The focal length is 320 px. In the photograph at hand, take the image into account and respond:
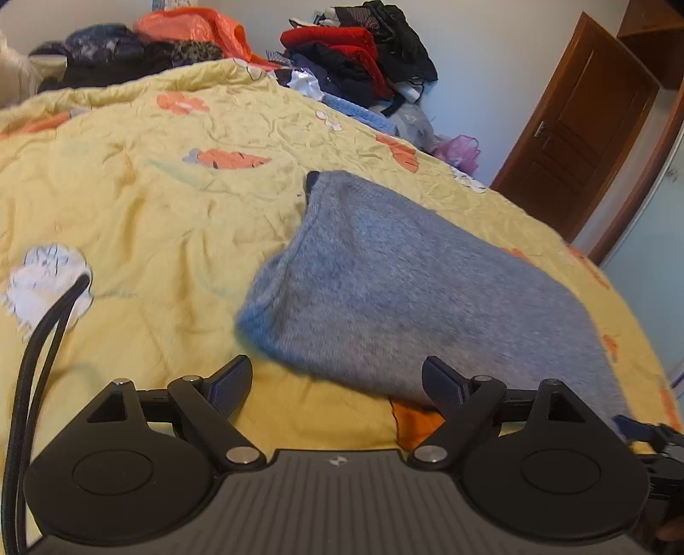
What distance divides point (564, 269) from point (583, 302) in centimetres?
11.1

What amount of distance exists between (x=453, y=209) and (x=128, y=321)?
481 millimetres

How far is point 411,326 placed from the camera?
222mm

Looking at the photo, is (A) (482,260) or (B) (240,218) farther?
(A) (482,260)

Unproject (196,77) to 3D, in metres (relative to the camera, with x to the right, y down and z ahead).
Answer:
(-0.265, -0.397, 0.466)

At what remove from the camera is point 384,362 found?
185 mm

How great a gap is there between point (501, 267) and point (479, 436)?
0.340 metres

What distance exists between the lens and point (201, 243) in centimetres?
20.5

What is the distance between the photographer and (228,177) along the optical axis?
0.285 metres

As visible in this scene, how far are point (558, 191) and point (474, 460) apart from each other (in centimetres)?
283.2

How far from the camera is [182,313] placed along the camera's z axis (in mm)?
161

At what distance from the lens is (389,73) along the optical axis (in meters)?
1.565

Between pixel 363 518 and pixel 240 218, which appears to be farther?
pixel 240 218

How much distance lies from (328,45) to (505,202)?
136.9 centimetres

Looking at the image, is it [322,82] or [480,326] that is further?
[322,82]

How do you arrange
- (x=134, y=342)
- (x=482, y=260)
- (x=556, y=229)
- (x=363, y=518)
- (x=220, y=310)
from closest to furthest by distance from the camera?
1. (x=363, y=518)
2. (x=134, y=342)
3. (x=220, y=310)
4. (x=482, y=260)
5. (x=556, y=229)

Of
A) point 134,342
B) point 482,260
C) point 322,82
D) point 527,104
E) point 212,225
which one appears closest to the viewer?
point 134,342

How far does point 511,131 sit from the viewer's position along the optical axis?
1998 mm

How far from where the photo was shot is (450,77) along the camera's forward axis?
189.9 centimetres

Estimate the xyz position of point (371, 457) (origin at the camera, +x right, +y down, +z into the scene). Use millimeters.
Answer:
(7, 36, 61)

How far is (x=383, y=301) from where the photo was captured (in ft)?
0.749

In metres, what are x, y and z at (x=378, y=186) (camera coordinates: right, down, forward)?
(0.049, -0.121, 0.371)

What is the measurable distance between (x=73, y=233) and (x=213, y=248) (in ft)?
0.345
